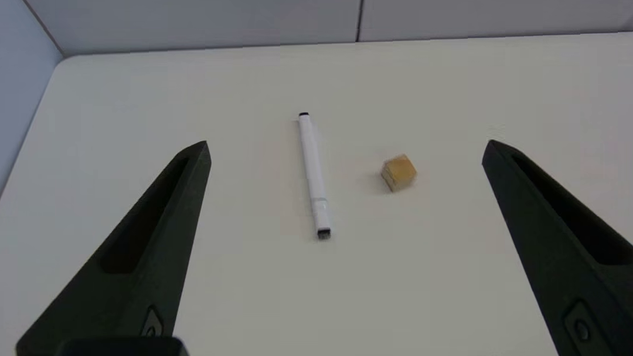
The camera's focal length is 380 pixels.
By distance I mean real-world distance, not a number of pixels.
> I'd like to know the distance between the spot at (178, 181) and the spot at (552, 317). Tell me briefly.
~99 mm
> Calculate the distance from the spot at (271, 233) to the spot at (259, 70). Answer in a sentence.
It's about 234 mm.
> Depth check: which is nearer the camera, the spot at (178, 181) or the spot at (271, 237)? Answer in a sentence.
It looks like the spot at (178, 181) is nearer.
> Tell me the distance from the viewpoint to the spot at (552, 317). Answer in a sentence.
The depth is 88 mm.
